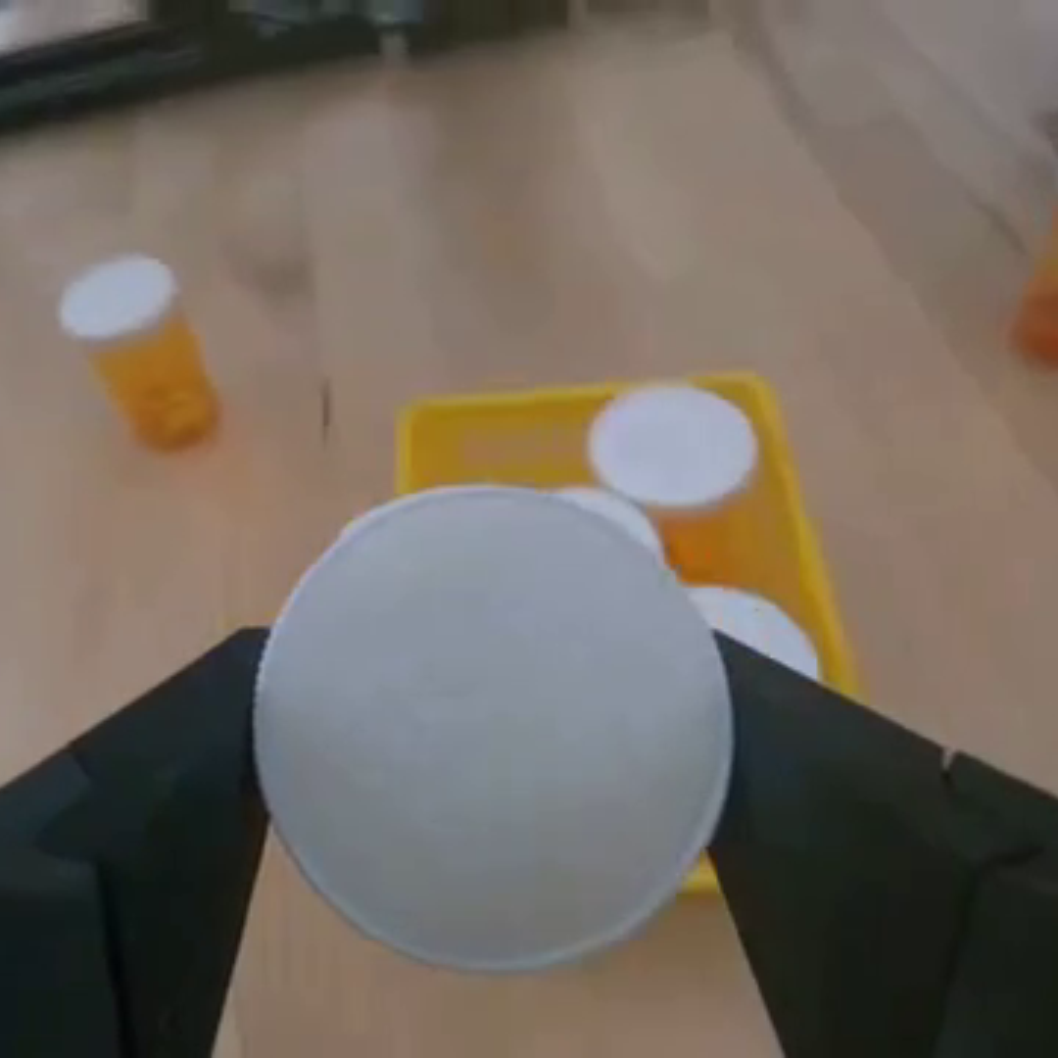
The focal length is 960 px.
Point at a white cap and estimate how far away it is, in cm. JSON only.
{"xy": [489, 721], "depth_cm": 9.2}
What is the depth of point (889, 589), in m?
0.302
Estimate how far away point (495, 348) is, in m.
0.396
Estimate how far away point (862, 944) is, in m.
0.071
